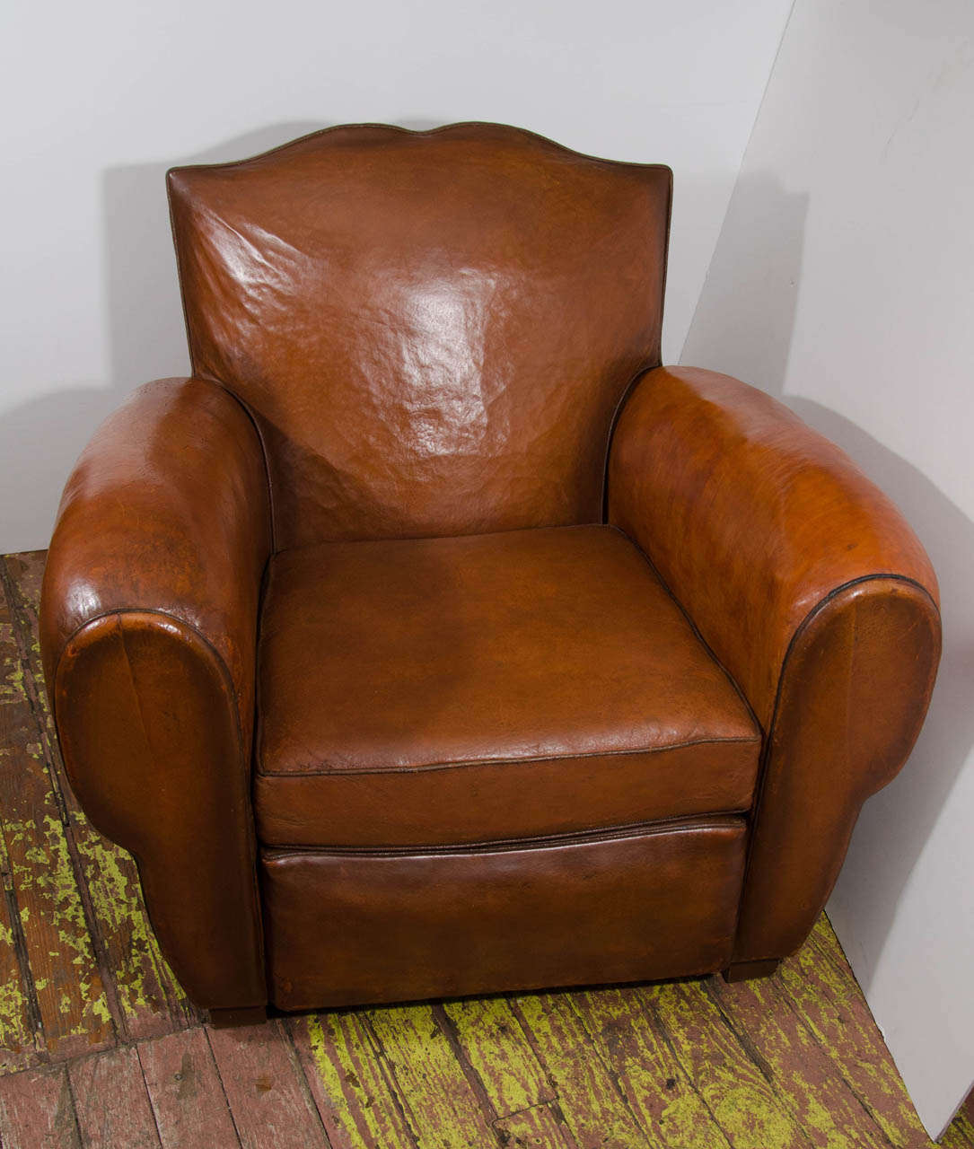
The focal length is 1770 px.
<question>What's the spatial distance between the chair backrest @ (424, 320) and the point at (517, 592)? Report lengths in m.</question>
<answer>0.39 metres</answer>
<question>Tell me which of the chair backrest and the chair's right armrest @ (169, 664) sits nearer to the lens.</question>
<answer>The chair's right armrest</answer>
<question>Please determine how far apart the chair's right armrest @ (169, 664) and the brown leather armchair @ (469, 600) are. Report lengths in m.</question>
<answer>0.44 metres</answer>
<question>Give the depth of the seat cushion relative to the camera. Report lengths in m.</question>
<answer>1.90 metres</answer>
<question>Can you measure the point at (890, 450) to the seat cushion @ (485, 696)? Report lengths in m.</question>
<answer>0.61 metres</answer>
